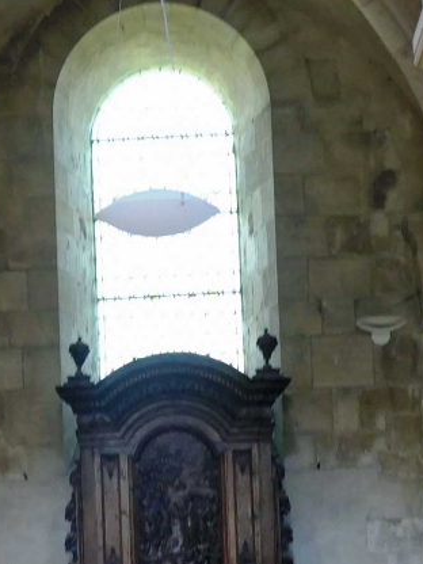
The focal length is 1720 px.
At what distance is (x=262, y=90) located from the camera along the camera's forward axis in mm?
13534

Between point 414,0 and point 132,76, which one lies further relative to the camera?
point 132,76

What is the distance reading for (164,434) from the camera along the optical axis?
39.2ft

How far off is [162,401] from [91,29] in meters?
3.37

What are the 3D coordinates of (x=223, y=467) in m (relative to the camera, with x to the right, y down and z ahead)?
(0.08, 1.28, 11.83)

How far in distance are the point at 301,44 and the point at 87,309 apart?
2661 millimetres

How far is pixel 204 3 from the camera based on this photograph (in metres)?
13.7

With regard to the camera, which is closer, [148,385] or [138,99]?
[148,385]

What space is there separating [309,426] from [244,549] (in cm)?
136

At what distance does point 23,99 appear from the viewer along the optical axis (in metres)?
13.5

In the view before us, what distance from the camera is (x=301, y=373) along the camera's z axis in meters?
12.8

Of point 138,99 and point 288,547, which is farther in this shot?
point 138,99

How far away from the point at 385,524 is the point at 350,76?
11.4 ft

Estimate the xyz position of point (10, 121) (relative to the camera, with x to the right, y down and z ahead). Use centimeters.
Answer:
(-157, -125, 1347)

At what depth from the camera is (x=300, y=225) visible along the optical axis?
13.1m

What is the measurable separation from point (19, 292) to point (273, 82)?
8.37 feet

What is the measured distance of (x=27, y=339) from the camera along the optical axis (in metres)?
13.0

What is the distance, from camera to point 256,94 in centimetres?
1364

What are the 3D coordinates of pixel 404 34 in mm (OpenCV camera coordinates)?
(1319, -1686, 11989)

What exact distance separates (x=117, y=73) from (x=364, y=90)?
6.88 ft

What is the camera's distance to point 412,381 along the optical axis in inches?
504
